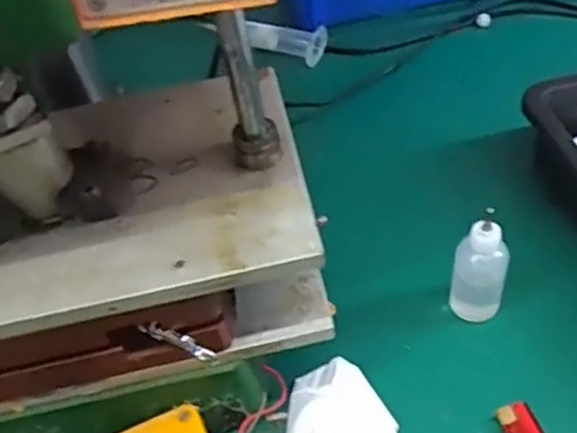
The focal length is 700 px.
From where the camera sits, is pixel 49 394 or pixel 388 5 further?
pixel 388 5

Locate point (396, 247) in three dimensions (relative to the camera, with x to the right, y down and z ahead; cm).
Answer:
(8.6, 2.5, 55.5)

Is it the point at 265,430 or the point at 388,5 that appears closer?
the point at 265,430

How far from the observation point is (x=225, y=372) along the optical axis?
1.428 feet

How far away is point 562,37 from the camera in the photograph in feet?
2.50

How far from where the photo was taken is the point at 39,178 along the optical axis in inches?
15.74

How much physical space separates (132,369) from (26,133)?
14.8 centimetres

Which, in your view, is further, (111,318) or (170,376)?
(170,376)

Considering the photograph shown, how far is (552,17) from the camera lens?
0.77 metres

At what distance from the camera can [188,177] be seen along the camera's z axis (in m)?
0.43

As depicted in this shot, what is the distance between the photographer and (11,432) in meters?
0.44

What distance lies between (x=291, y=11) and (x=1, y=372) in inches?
20.04

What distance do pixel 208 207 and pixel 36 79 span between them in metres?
0.20

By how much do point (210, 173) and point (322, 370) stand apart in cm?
17.0

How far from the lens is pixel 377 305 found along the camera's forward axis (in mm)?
528

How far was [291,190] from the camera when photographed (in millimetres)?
411

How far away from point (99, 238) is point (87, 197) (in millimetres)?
25

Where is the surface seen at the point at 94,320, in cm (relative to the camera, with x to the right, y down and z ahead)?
(-10.4, 5.7, 38.7)

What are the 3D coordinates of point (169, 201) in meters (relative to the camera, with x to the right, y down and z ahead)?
(-0.069, -0.008, 0.419)

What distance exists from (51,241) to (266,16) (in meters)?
0.48

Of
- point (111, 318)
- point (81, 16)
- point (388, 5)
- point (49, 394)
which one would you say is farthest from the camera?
point (388, 5)

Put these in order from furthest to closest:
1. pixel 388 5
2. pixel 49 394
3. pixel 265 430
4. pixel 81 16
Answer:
pixel 388 5, pixel 265 430, pixel 49 394, pixel 81 16

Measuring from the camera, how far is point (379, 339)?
52.2 cm
